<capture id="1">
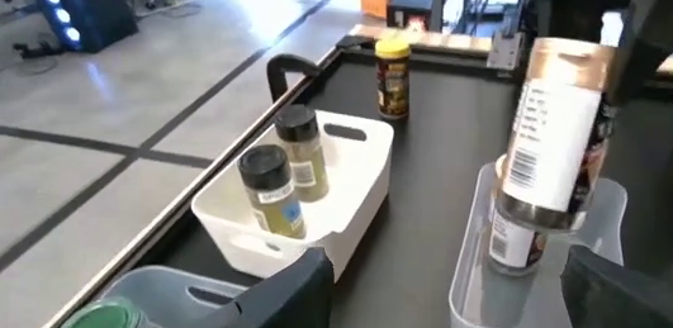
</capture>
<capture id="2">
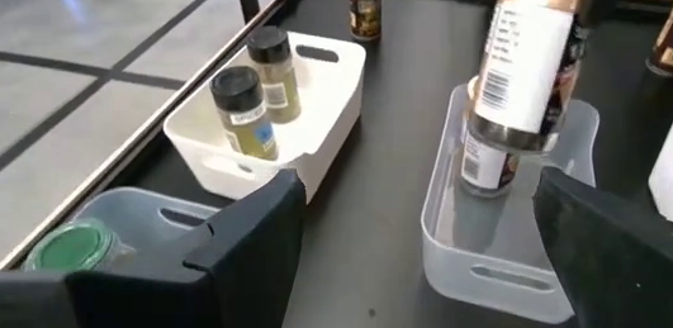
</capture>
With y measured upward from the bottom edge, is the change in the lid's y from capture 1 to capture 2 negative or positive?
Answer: positive
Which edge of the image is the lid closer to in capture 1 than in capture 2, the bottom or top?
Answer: bottom
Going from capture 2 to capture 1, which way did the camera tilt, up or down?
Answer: up
